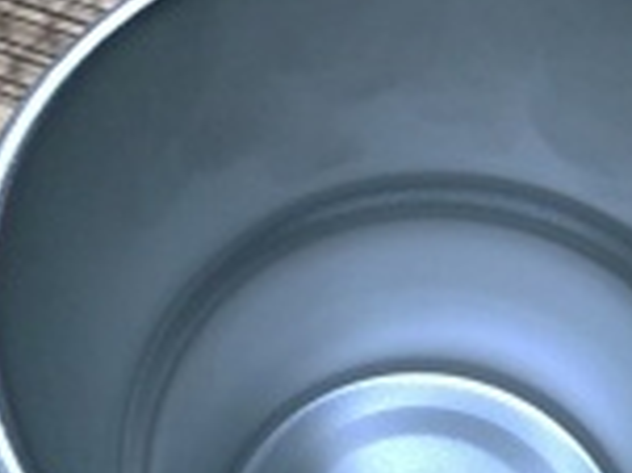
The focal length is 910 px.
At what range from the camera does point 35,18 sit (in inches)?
9.87

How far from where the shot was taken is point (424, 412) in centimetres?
11.4

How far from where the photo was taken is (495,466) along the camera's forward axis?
11.1 centimetres

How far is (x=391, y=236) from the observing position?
0.103 meters

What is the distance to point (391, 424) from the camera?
0.114 m

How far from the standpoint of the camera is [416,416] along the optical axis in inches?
4.51

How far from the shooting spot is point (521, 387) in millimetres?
111
